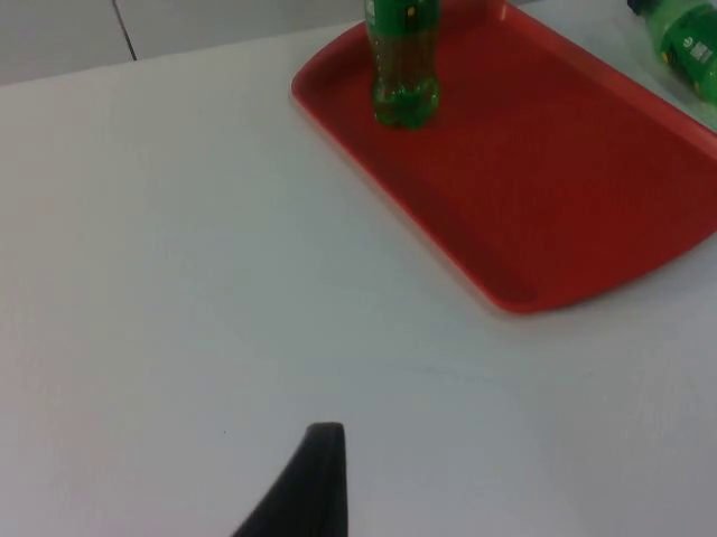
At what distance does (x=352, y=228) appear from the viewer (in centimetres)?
54.5

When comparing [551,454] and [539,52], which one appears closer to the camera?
[551,454]

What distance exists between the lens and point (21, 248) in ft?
1.809

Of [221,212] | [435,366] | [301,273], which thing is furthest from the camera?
[221,212]

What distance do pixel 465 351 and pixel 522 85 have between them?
303 mm

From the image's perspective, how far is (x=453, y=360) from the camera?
463 mm

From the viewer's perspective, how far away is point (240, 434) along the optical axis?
43.7cm

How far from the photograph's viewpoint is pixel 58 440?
44.2 cm

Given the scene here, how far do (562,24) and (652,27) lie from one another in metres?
0.096

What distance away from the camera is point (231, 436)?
0.437m

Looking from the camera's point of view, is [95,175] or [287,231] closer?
[287,231]

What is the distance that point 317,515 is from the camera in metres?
0.085

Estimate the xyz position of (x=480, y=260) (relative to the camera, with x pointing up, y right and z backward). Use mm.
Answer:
(15, 88, -513)

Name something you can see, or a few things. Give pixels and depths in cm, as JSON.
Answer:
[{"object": "tray", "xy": [560, 201], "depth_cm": 54.8}, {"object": "standing bottle", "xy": [403, 67], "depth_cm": 56.8}]

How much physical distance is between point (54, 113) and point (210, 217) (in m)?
0.226

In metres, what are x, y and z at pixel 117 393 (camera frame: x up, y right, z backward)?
(-0.075, -0.164, -0.462)

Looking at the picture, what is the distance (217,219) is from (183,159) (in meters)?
0.087

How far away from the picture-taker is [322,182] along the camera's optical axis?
581mm
